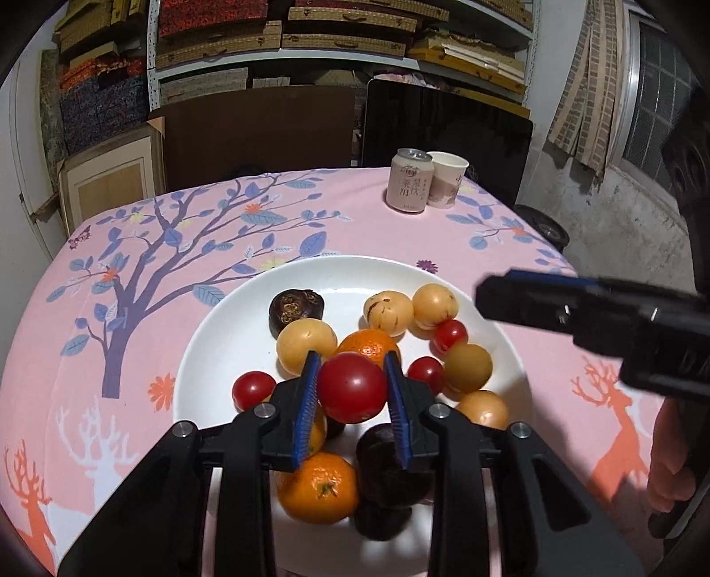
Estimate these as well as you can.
How far into the scene is the pink printed worktop at pixel [400, 231], counting from the camera in millimeters? -> 364 millimetres
i need the depth for the round red tomato at pixel [352, 387]
Give it in millimeters. -> 99 millimetres
Checking: how far is point [313, 494] from my camera right now in millimeters? -> 106 millimetres
camera to point [439, 68] distance pls
Give it in millimeters. -> 912 millimetres
Which is farther from the spot the photo was taken from, point [181, 99] or point [538, 142]? -> point [538, 142]
What's the 3D distance the round red tomato at pixel [352, 387] to point [396, 298] in millimeters? -> 126 millimetres
What's the distance from my viewpoint to point [396, 298] in millimeters? -> 216 millimetres
